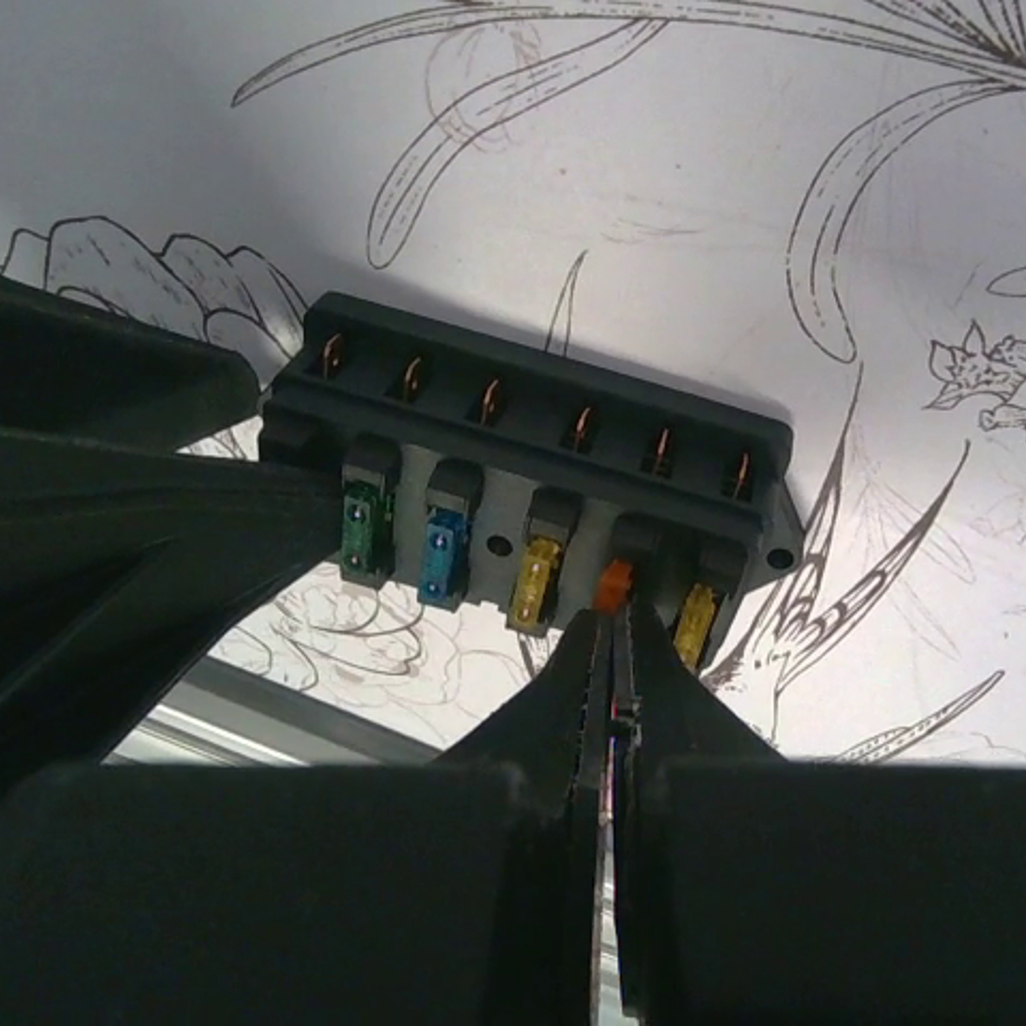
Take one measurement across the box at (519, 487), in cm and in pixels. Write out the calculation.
Physical size ~ 10.1 cm
Edge pixels: (264, 415), (795, 566)
Size in pixels = sqrt((795 - 264)**2 + (566 - 415)**2) = 552 px
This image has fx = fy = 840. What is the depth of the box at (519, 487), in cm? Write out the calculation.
Distance from the camera = focal length * physical size / size in pixels = 840 * 10.1 / 552 = 15.4 cm
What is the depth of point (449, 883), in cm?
3.2
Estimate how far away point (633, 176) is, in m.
0.137
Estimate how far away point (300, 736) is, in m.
0.262
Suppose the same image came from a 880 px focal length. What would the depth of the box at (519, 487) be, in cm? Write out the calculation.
Distance from the camera = focal length * physical size / size in pixels = 880 * 10.1 / 552 = 16.1 cm
